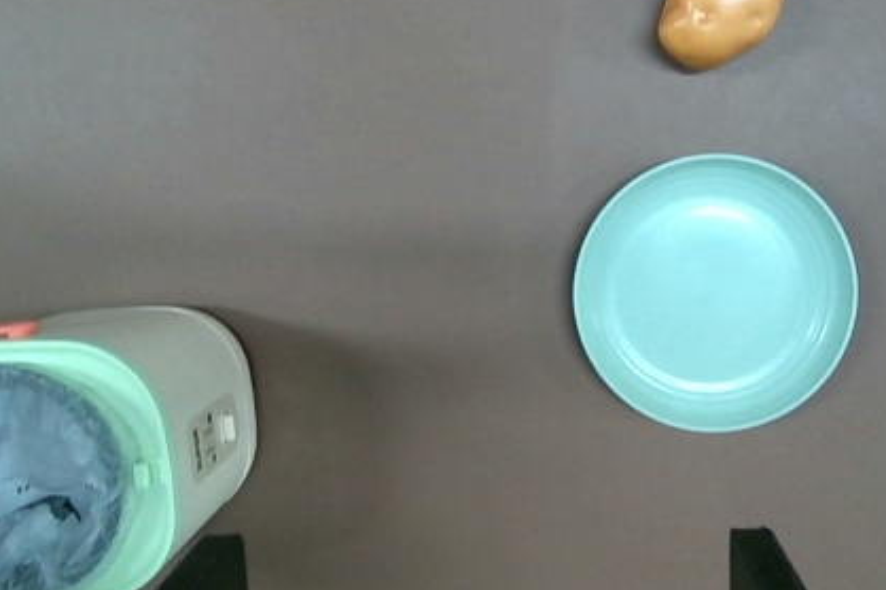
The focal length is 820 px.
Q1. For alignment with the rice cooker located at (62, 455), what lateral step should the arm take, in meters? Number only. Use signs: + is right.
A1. -0.266

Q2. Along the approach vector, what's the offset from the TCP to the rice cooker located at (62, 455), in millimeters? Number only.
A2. 291

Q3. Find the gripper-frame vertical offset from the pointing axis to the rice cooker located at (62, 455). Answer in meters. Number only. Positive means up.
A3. -0.106

